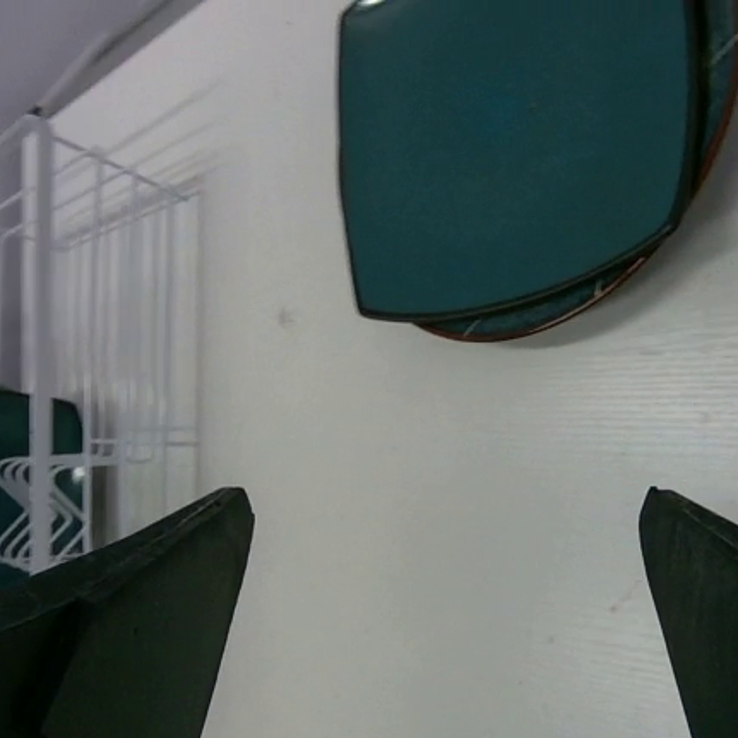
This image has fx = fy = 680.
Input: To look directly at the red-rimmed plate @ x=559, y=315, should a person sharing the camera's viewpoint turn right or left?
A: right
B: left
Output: A
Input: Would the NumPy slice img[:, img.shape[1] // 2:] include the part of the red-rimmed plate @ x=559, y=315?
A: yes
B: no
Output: A
